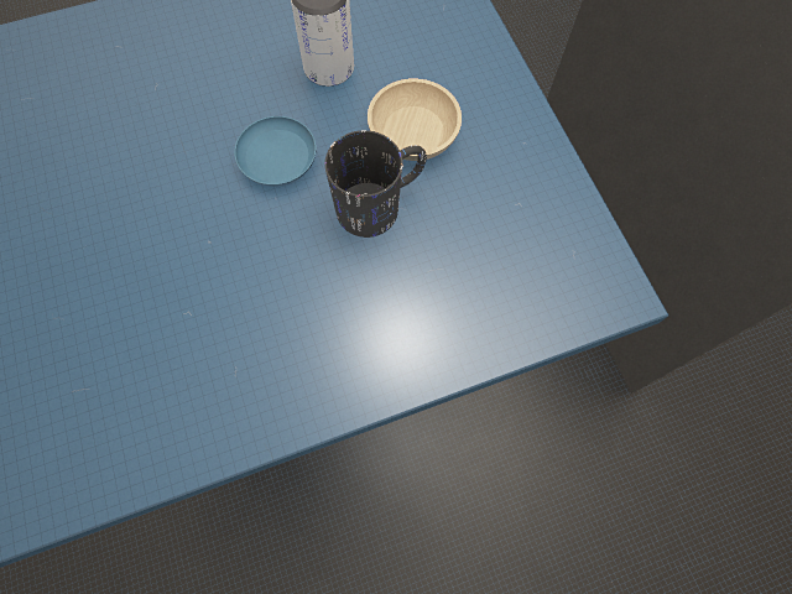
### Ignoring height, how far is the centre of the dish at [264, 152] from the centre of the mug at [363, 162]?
roughly 13 cm

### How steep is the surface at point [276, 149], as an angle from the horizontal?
roughly 0°

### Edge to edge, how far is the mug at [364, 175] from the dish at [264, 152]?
roughly 5 cm

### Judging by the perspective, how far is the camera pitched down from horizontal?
roughly 69°

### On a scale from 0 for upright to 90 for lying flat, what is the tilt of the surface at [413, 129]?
roughly 90°

